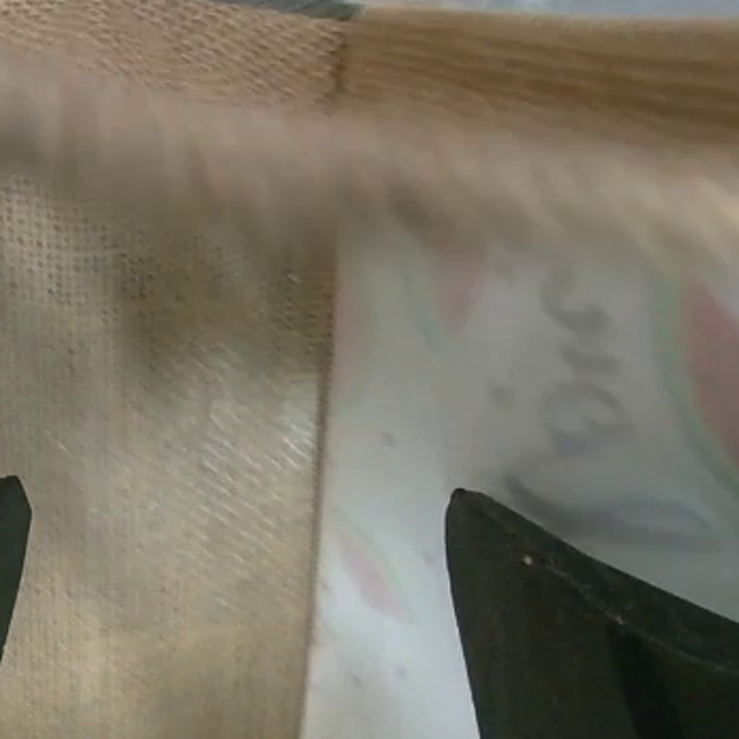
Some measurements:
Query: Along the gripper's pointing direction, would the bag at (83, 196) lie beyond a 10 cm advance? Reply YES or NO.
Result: NO
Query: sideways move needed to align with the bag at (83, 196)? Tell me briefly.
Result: Maybe 3.0 cm to the left.
